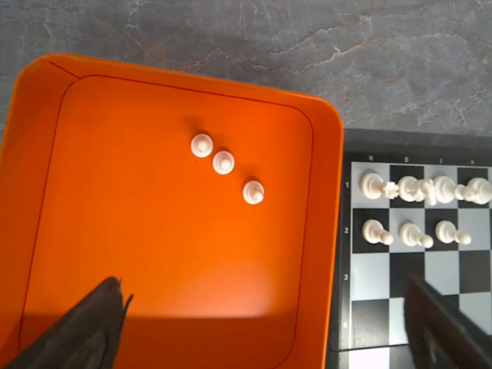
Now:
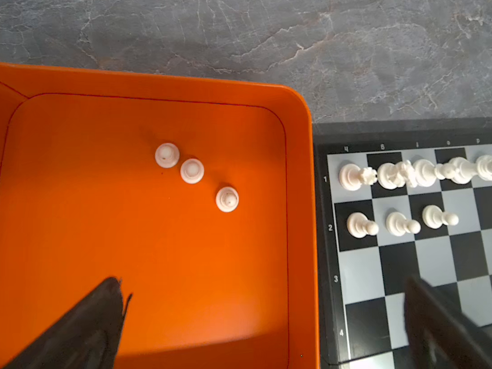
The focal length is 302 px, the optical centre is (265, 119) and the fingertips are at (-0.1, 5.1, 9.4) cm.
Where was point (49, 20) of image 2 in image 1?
[100, 3]
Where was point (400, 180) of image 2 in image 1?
[420, 195]
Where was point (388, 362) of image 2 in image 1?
[385, 357]
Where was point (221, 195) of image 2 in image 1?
[248, 188]
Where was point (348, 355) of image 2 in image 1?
[349, 345]
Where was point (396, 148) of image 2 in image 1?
[419, 162]
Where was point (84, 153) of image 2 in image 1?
[127, 134]
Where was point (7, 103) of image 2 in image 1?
[62, 83]
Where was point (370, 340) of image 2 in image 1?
[371, 334]
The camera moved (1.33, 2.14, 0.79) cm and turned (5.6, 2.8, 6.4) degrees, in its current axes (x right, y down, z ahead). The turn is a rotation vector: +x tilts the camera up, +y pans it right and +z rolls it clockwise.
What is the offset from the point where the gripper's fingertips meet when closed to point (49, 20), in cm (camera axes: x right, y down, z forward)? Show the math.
In image 1: (100, 3)
Lens distortion: small
With the camera's turn undone = (100, 3) rotated by (-5.6, -2.8, -6.4) degrees = (75, 53)
Shift in y = 53 - 20 = 33 px
Pixels from centre = 53 - 119 = -66 px
Depth = (focal length × move down - pixels from centre × move ahead) / shift = (302 × 2.14 - (-66) × 0.79) / 33 = (646.28 - (-52.14)) / 33 = 698.42 / 33 = 21.2 cm
Right of the camera ≈ -15.1 cm
Down from the camera ≈ -6.5 cm
From the fingertips = (right, down, depth) - fingertips = (-15.1, -6.5, 21.2) - (-0.1, 5.1, 9.4) = (-15.0, -11.6, 11.8) cm
Would the fingertips close on that exact spot? no
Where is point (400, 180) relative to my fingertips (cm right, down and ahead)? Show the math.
In image 1: (420, 195)
Lens distortion: small
With the camera's turn undone = (420, 195) rotated by (-5.6, -2.8, -6.4) degrees = (415, 208)
Shift in y = 208 - 180 = 28 px
Pixels from centre = 208 - 119 = 89 px
Depth = (focal length × move down - pixels from centre × move ahead) / shift = (302 × 2.14 - 89 × 0.79) / 28 = (646.28 - 70.31) / 28 = 575.97 / 28 = 20.6 cm
Right of the camera ≈ 9.2 cm
Down from the camera ≈ 3.9 cm
From the fingertips = (right, down, depth) - fingertips = (9.2, 3.9, 20.6) - (-0.1, 5.1, 9.4) = (9.3, -1.2, 11.2) cm
Would the fingertips close on that exact spot? no
